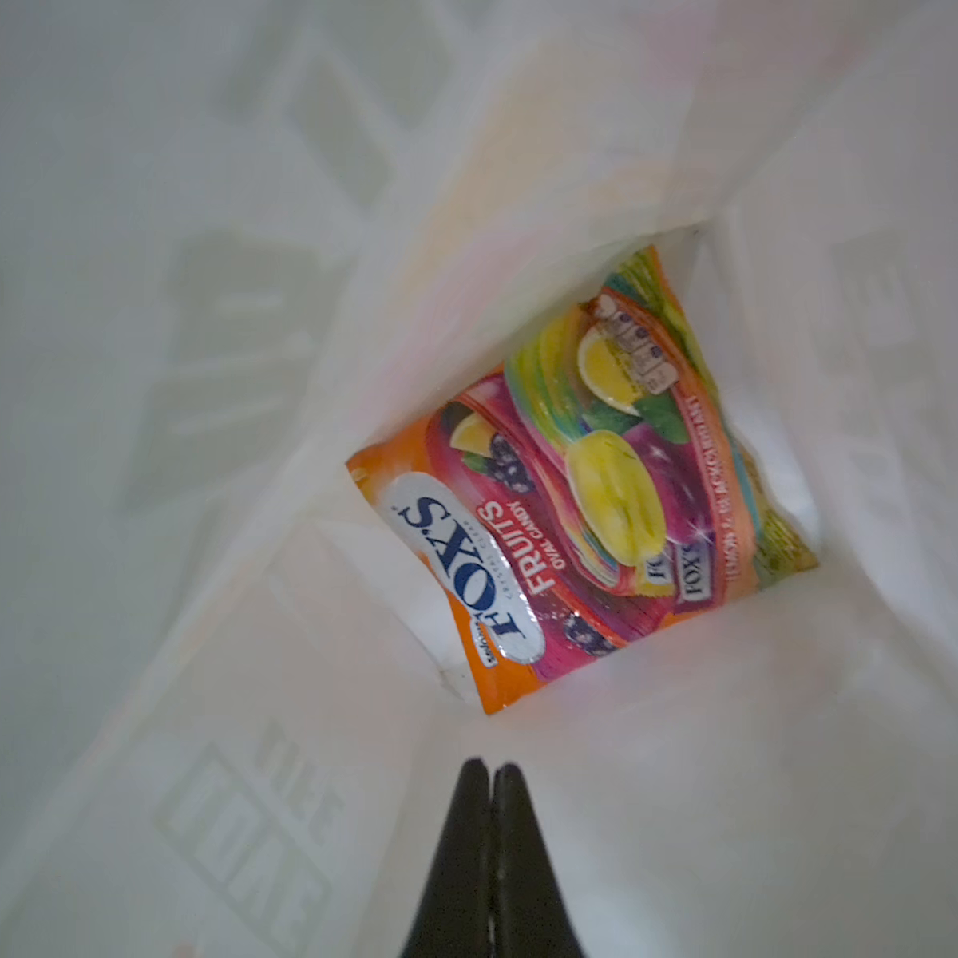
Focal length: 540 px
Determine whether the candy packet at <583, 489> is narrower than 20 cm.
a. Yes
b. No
a
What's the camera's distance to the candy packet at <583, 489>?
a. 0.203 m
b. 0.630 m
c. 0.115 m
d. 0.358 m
a
